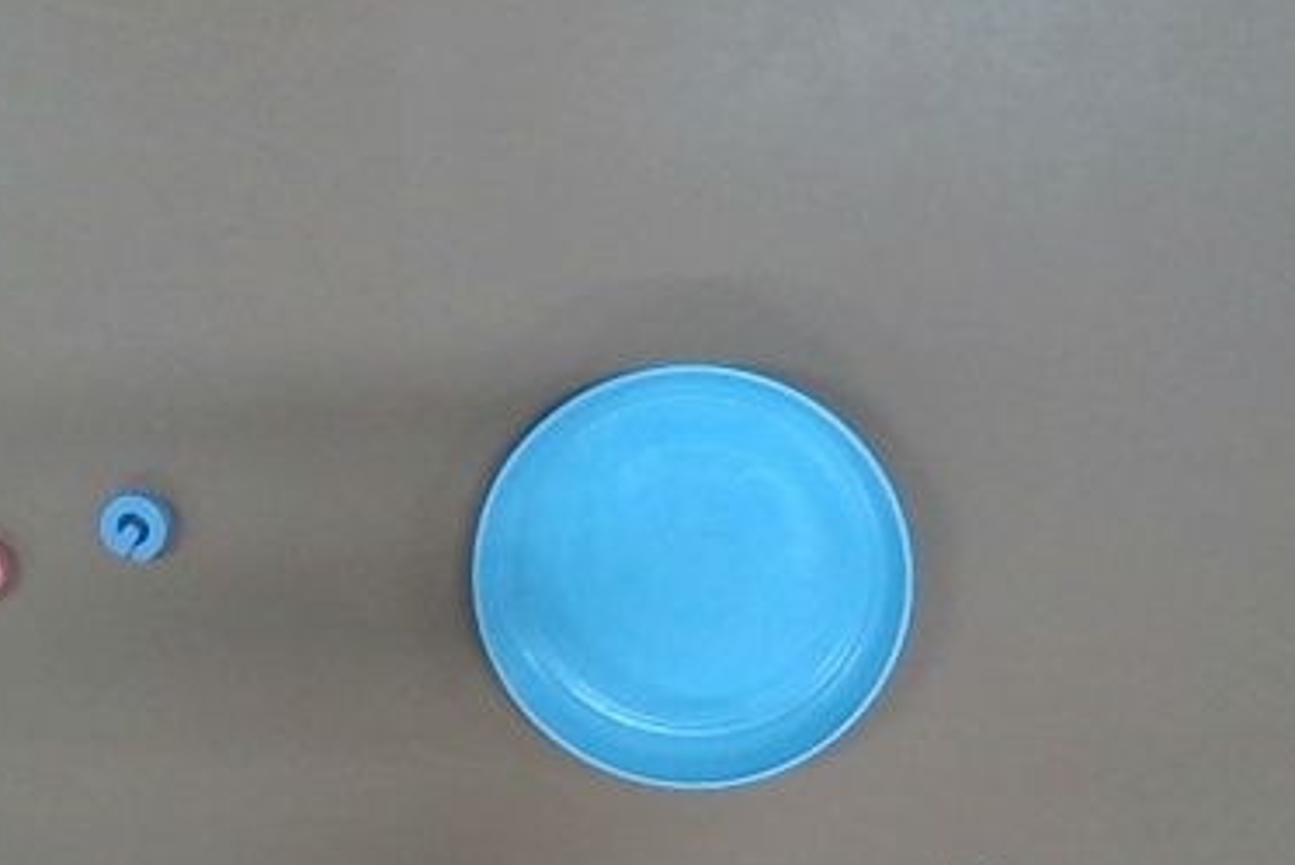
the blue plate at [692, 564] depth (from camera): 62.4 cm
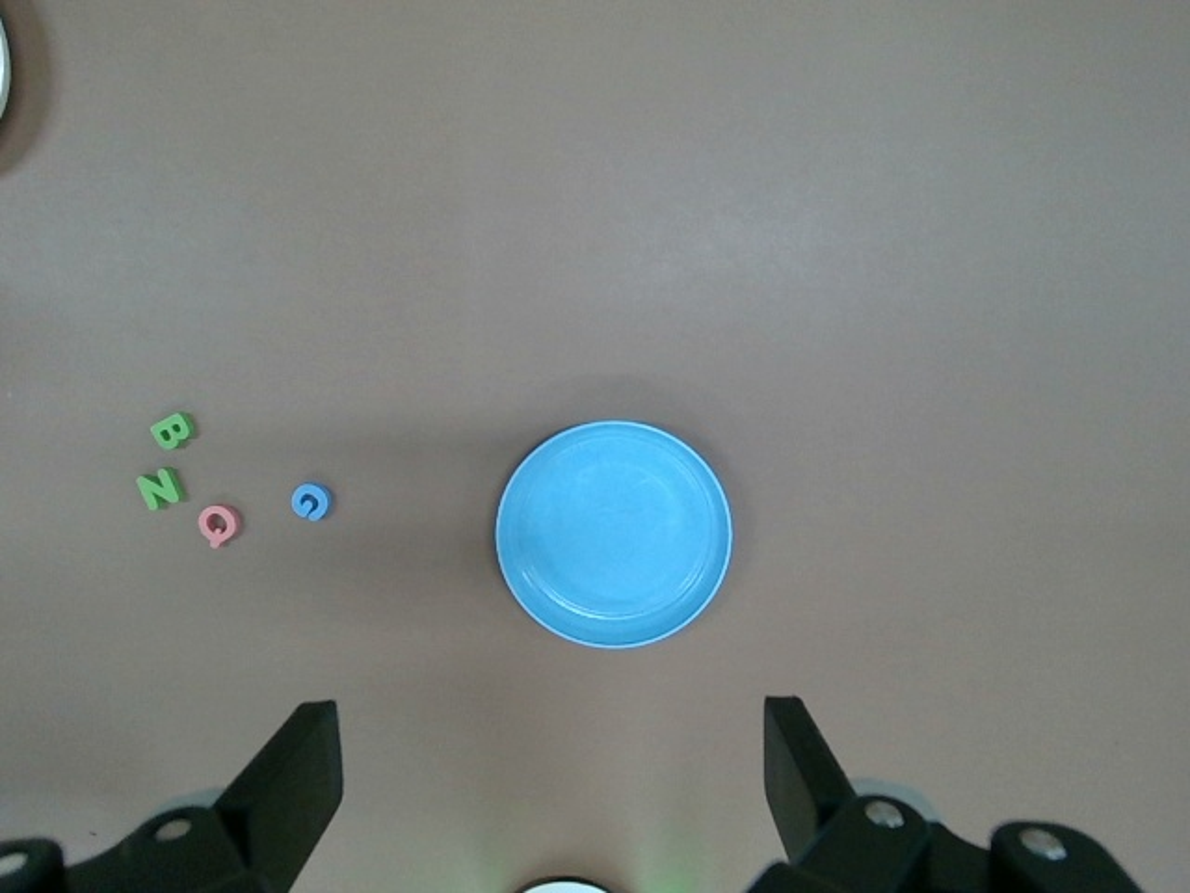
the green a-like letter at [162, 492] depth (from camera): 62.2 cm
